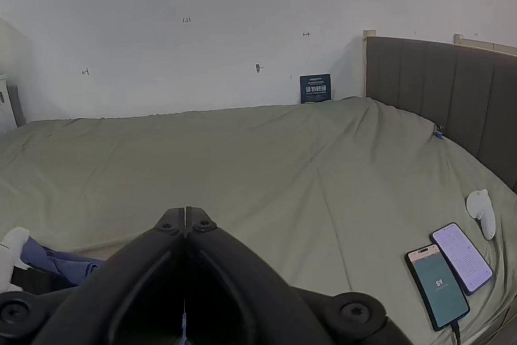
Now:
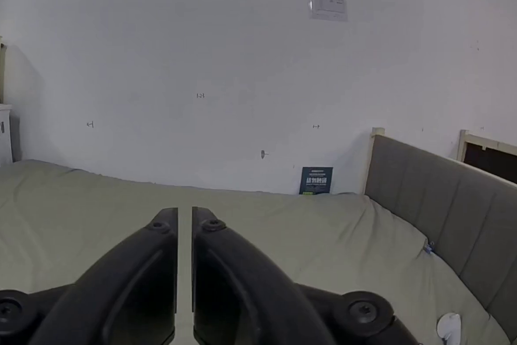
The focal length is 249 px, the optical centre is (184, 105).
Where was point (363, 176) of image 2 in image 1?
[361, 78]
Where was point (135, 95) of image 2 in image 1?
[123, 33]
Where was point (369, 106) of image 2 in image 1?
[356, 10]
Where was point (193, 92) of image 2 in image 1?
[179, 19]
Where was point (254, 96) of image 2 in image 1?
[240, 12]
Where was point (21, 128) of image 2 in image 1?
[20, 95]
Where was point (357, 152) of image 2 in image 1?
[352, 57]
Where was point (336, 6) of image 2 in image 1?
out of view
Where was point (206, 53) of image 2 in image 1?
out of view
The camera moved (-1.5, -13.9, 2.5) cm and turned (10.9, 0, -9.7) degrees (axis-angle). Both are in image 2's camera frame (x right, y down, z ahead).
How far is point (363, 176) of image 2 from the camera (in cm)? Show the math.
Same point in image 1: (361, 78)
Lens distortion: too large to triangulate
Depth by eye ≈ 110.7 cm
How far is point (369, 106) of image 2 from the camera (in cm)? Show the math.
Same point in image 1: (356, 10)
Lens distortion: too large to triangulate
Depth by eye ≈ 109.5 cm
